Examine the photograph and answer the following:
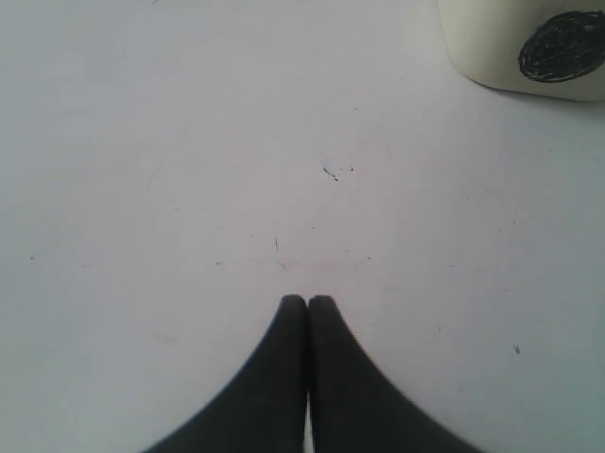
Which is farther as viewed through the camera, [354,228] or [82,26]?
[82,26]

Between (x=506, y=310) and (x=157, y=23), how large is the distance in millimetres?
379

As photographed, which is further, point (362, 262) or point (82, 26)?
point (82, 26)

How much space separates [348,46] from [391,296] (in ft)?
0.88

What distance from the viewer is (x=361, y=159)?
0.36 meters

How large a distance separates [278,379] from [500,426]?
0.21m

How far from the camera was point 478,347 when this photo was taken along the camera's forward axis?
10.52 inches

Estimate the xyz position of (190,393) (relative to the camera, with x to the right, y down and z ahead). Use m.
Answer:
(-0.052, 0.089, 0.222)

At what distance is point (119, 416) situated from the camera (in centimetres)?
21.3

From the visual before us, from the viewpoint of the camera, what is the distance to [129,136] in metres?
0.34

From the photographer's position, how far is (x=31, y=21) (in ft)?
1.36

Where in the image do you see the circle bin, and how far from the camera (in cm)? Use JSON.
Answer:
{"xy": [529, 47], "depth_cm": 40.2}

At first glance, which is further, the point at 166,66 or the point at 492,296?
the point at 166,66

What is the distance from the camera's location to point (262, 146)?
0.36 meters

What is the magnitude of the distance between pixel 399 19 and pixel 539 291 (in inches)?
12.41

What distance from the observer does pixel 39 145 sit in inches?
12.89

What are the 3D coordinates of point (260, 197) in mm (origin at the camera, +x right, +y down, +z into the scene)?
(-28, -6, 325)

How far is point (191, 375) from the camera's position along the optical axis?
0.752 ft
